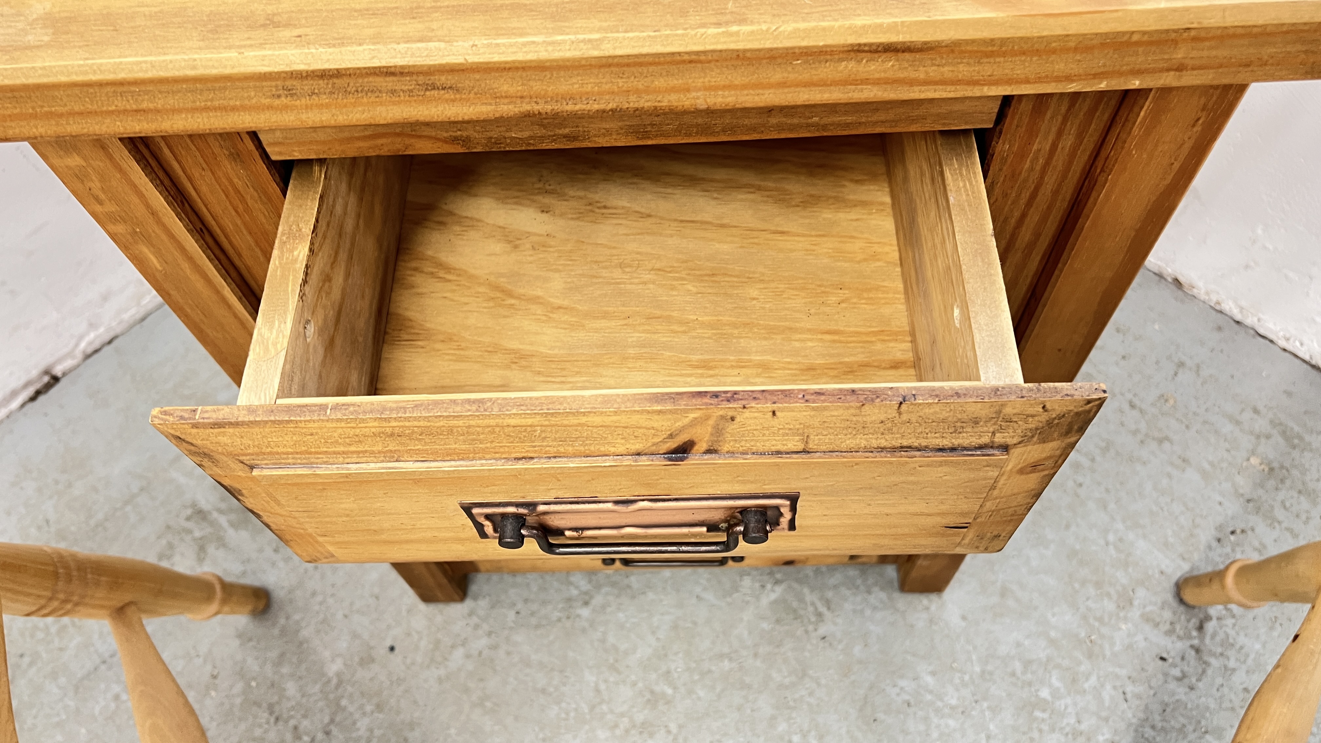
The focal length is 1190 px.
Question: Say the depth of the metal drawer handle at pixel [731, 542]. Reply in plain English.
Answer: It's about 53.1 cm away.

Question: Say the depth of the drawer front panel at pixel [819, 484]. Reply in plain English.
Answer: It's about 48.3 cm away.

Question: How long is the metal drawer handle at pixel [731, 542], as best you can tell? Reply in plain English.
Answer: I make the metal drawer handle at pixel [731, 542] about 11.5 cm.

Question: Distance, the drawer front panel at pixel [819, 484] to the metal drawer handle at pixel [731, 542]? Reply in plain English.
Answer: Straight line: 6.6 cm.

